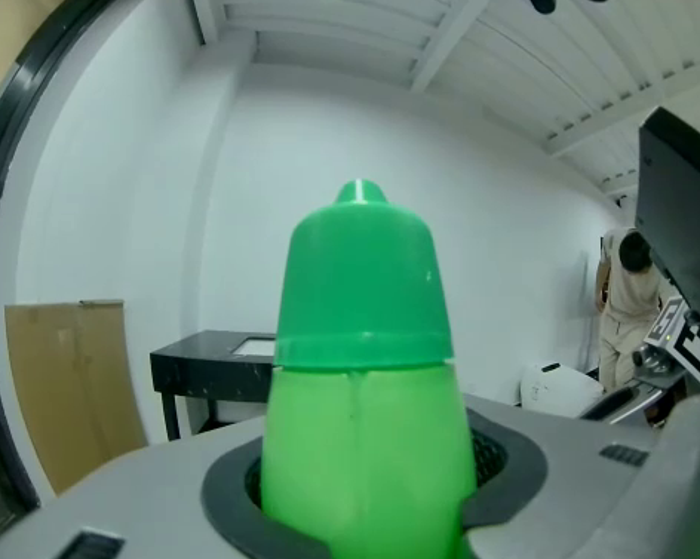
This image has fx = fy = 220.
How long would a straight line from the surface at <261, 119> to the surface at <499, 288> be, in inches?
roughly 77.4 inches
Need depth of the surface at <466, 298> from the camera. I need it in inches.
Estimated at 54.1 inches.
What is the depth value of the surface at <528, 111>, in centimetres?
Looks like 143.9 centimetres.
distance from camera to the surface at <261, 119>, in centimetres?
Around 116.8 centimetres.
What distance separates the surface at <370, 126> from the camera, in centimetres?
Maybe 129.6 centimetres.
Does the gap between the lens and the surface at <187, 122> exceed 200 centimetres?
No
